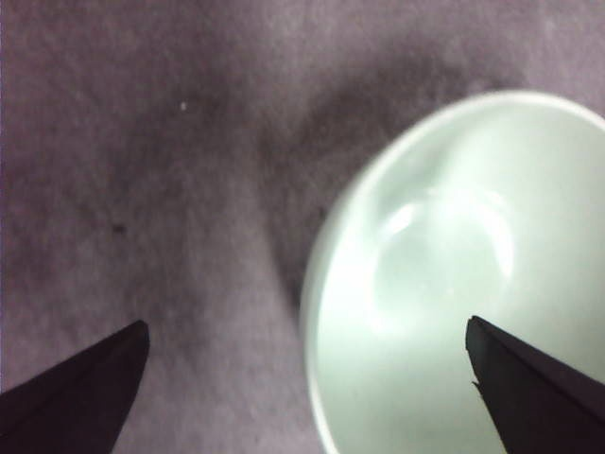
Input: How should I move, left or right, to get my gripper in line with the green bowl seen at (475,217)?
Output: right
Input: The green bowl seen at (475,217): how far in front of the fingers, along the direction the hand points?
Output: 65 mm
